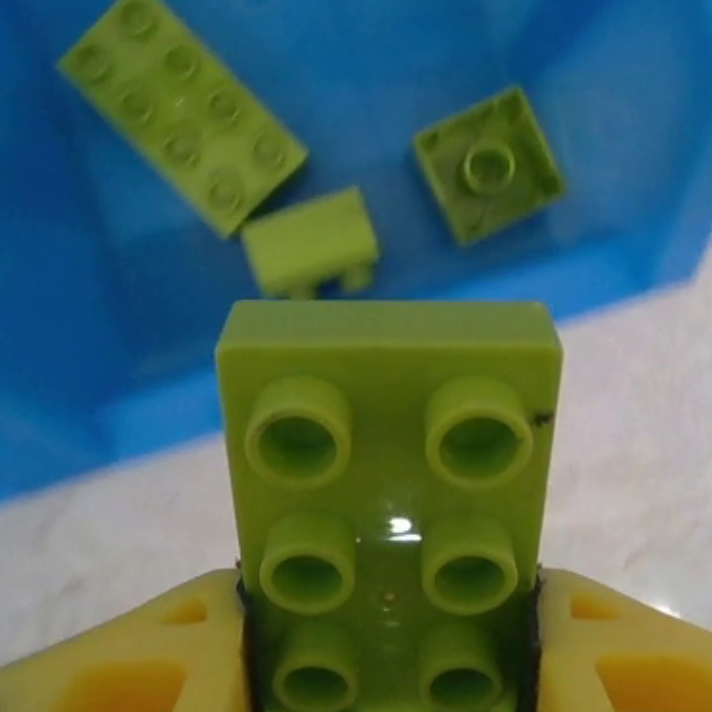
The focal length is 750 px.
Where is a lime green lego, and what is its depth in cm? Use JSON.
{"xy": [142, 65], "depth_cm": 19.6}
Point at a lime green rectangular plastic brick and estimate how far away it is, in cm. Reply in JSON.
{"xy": [319, 241], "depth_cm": 18.8}
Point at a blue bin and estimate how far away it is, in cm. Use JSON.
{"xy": [0, 298], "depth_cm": 14.3}
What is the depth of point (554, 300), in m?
0.171
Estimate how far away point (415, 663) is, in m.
0.085
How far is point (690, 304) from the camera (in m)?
0.228
